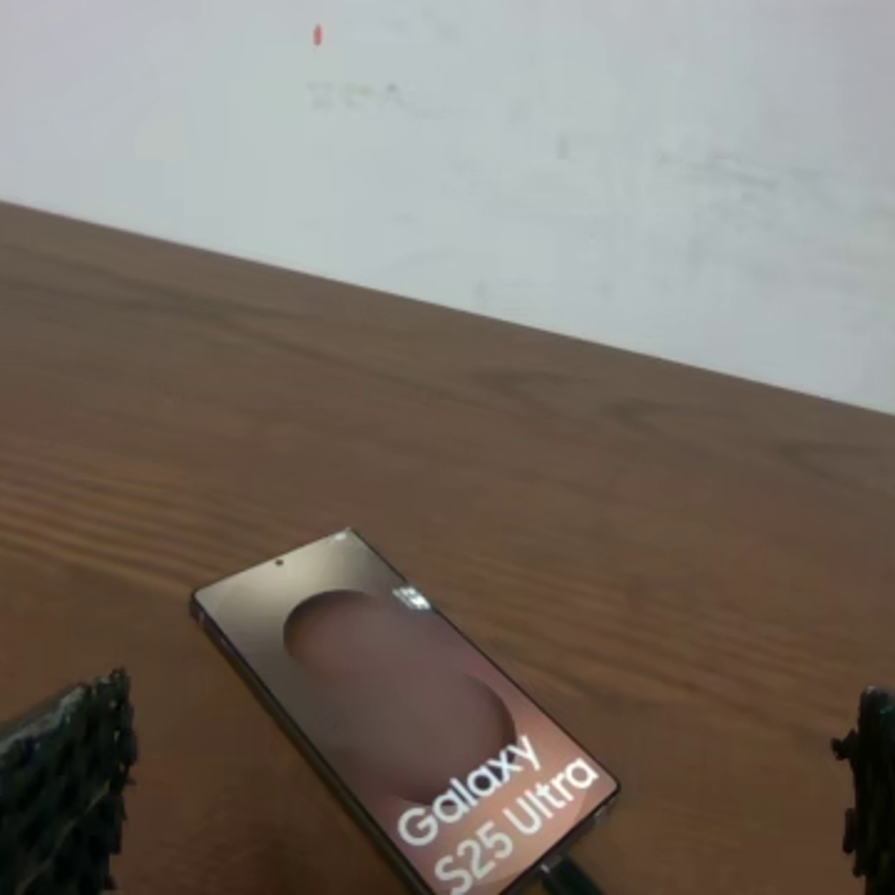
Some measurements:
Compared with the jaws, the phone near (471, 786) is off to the left.
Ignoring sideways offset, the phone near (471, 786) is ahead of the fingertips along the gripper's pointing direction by 12.0 cm.
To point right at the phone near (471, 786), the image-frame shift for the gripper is down.
